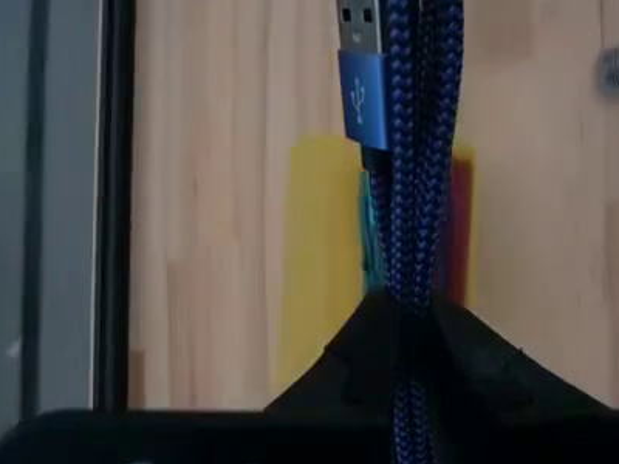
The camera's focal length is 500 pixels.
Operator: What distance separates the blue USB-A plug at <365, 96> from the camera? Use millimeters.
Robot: 88 millimeters
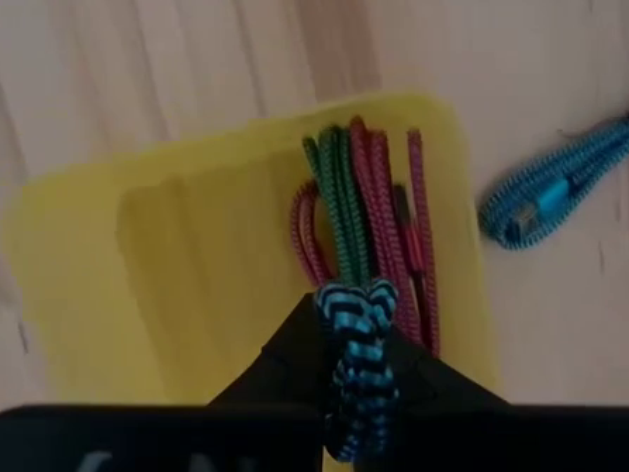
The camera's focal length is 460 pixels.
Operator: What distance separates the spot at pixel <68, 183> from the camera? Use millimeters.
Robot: 169 millimeters
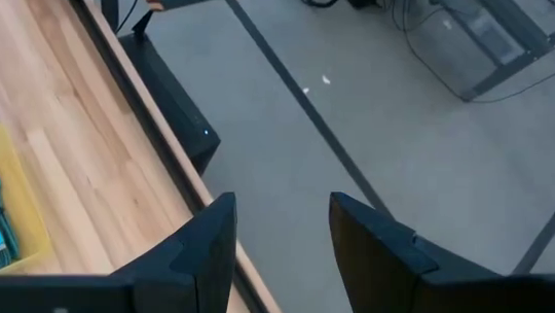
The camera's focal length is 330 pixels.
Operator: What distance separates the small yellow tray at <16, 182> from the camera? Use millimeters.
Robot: 441 millimeters
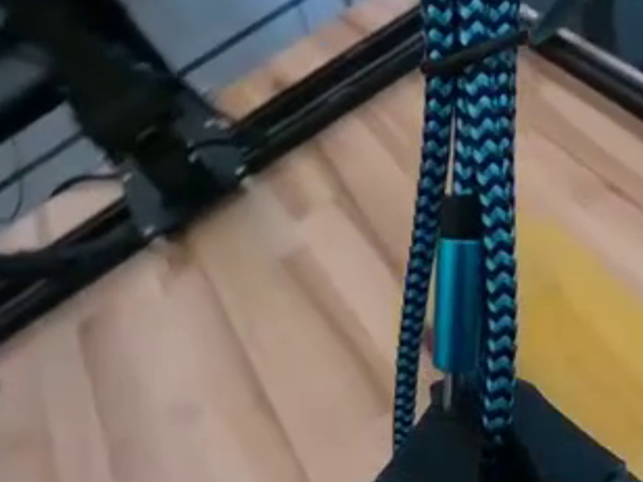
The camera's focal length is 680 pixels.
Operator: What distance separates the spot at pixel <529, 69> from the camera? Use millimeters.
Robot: 662 millimeters
